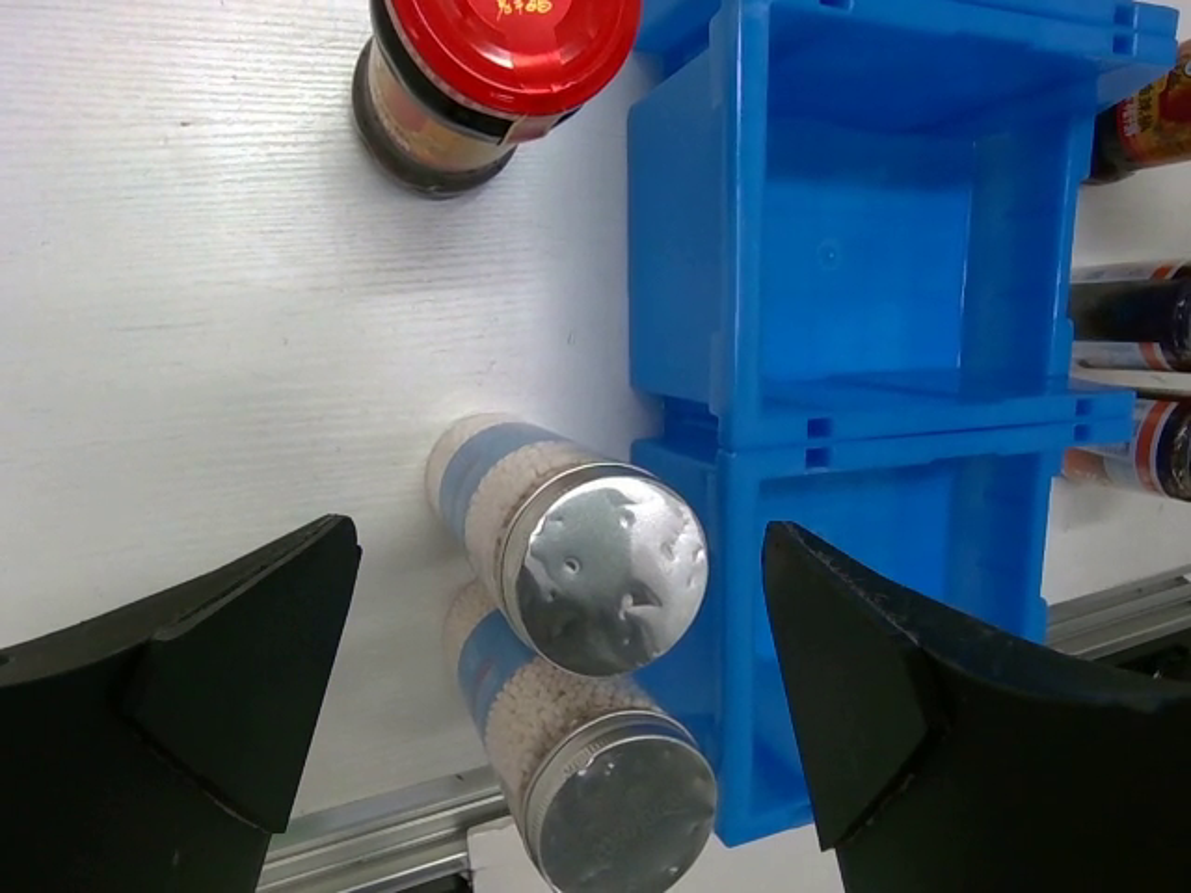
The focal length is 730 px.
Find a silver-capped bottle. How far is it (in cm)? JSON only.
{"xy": [588, 553], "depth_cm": 19.2}
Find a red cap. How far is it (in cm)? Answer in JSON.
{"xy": [518, 56], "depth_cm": 17.7}
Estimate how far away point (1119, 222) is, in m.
0.447
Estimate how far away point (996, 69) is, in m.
0.285
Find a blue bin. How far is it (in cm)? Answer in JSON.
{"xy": [858, 172], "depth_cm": 37.1}
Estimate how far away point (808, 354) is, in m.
0.378
